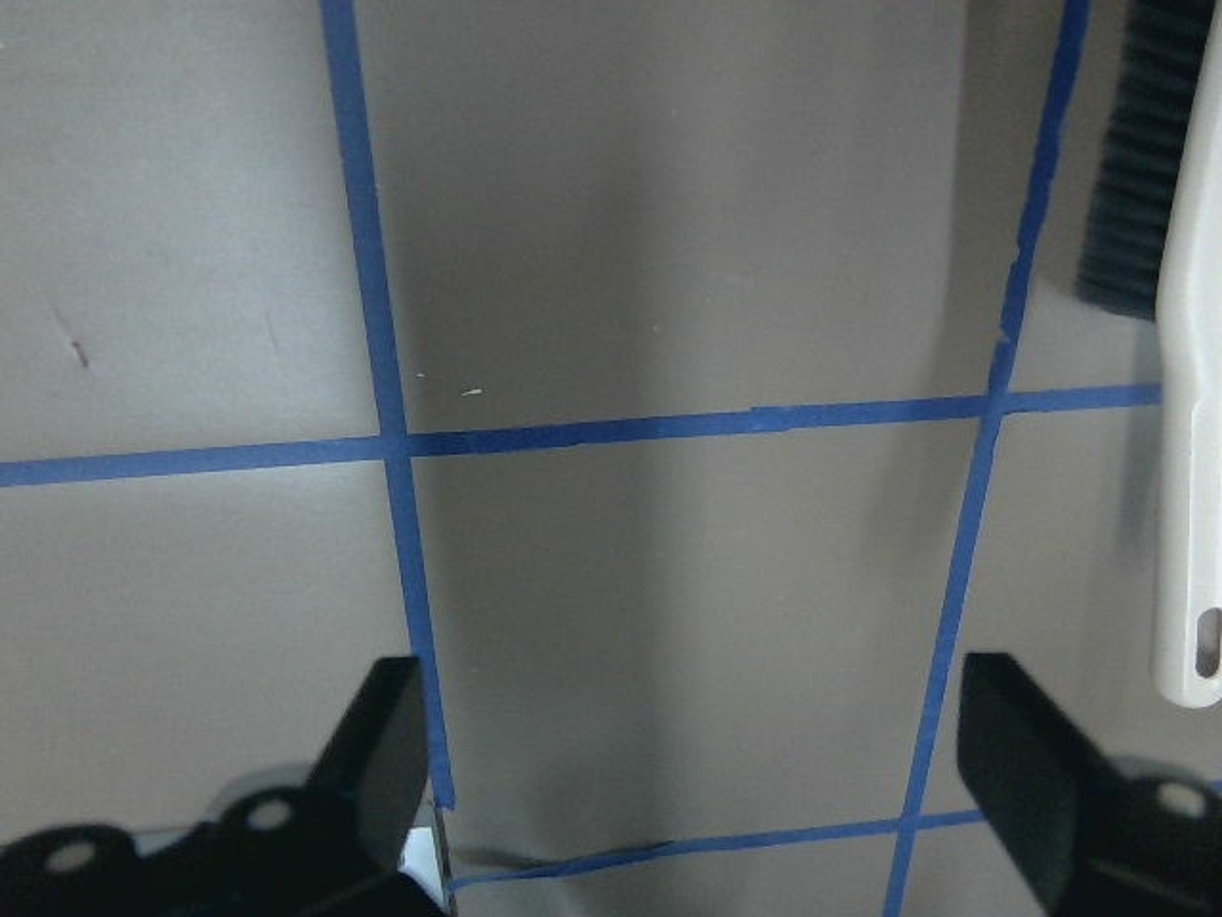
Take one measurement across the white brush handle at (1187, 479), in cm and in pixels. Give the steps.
Actual size ≈ 20.5 cm
Endpoints: (1187, 130), (1187, 705)
Size in pixels = 705 − 130 = 575 px
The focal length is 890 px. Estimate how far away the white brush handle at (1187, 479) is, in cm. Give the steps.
Distance = focal length × actual size ÷ size in pixels = 890 × 20.5 ÷ 575 = 31.7 cm
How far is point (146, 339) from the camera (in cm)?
31.2
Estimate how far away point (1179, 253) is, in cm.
29.2
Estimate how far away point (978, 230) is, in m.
0.333
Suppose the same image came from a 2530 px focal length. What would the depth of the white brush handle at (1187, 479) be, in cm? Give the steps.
Distance = focal length × actual size ÷ size in pixels = 2530 × 20.5 ÷ 575 = 90.2 cm
